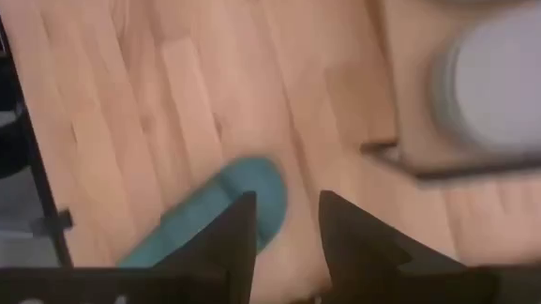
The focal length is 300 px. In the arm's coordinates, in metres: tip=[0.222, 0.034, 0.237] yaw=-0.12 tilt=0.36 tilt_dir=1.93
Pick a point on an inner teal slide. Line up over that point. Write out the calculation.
Inner teal slide: pixel (251, 174)
Spot straight below the gripper: (308, 156)
Error right in the picture ≈ -0.061 m
Error up in the picture ≈ -0.019 m
Picture right, in the arm's axes = (cos(yaw), sin(yaw)) = (cos(-0.12), sin(-0.12)) = (0.993, -0.120)
Picture up, in the arm's axes = (-sin(yaw), cos(yaw)) = (0.120, 0.993)
Move = error right × picture right + error up × picture up = -0.061 × (0.993, -0.120) + (-0.019) × (0.120, 0.993) = (-0.063, -0.012) m
Goal = tip + move = (0.222, 0.034) + (-0.063, -0.012) = (0.159, 0.022) m
Length of the move = √((-0.063)² + (-0.012)²) = 0.064 m
Lined up before the move (within 0.02 m)? 0.064 ≥ 0.02, so no
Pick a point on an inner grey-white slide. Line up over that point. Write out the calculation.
Inner grey-white slide: pixel (500, 70)
Spot straight below the gripper: (308, 156)
Error right in the picture ≈ 0.107 m
Error up in the picture ≈ 0.060 m
Picture right, in the arm's axes = (cos(yaw), sin(yaw)) = (cos(-0.12), sin(-0.12)) = (0.993, -0.120)
Picture up, in the arm's axes = (-sin(yaw), cos(yaw)) = (0.120, 0.993)
Move = error right × picture right + error up × picture up = 0.107 × (0.993, -0.120) + 0.060 × (0.120, 0.993) = (0.113, 0.047) m
Goal = tip + move = (0.222, 0.034) + (0.113, 0.047) = (0.335, 0.081) m
Length of the move = √(0.113² + 0.047²) = 0.122 m
Lined up before the move (within 0.02 m)? 0.122 ≥ 0.02, so no
